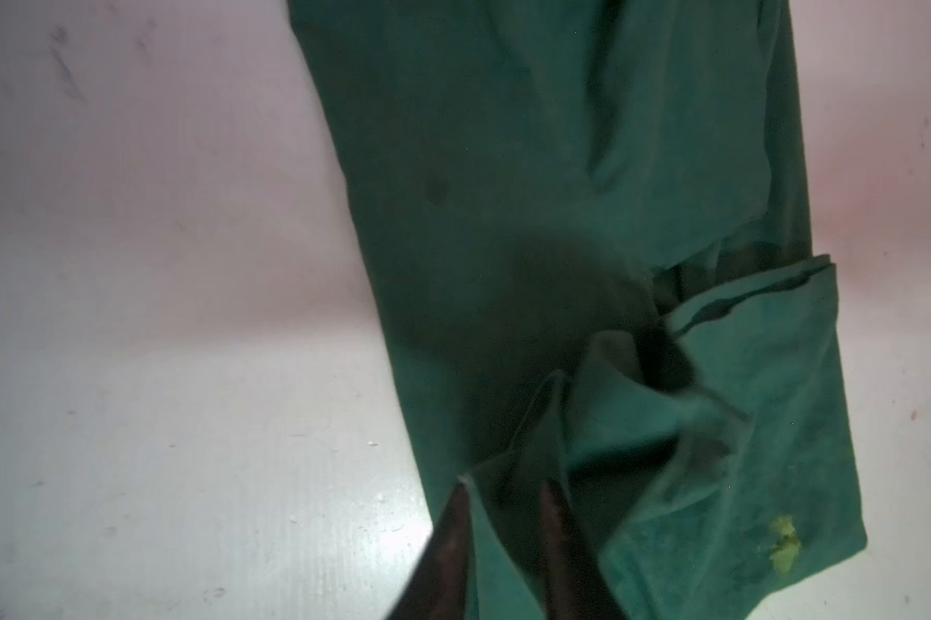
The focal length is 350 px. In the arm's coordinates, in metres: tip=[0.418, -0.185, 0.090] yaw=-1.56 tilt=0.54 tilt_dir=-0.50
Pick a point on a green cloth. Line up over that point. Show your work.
Green cloth: at (568, 144)
Going straight down, the gripper lands at: (455, 429)
Gap right in the picture ≈ 0.052 m
Gap up in the picture ≈ 0.121 m
Picture right, in the arm's axes = (cos(yaw), sin(yaw)) = (cos(-1.56), sin(-1.56)) = (0.011, -1.000)
Picture up, in the arm's axes = (-sin(yaw), cos(yaw)) = (1.000, 0.011)
Move = gap right × picture right + gap up × picture up = 0.052 × (0.011, -1.000) + 0.121 × (1.000, 0.011) = (0.122, -0.051) m
Goal = tip + move = (0.418, -0.185) + (0.122, -0.051) = (0.540, -0.236) m
Distance to move = √(0.122² + (-0.051)²) = 0.132 m
Lined up before the move (within 0.02 m)? 0.132 ≥ 0.02, so no
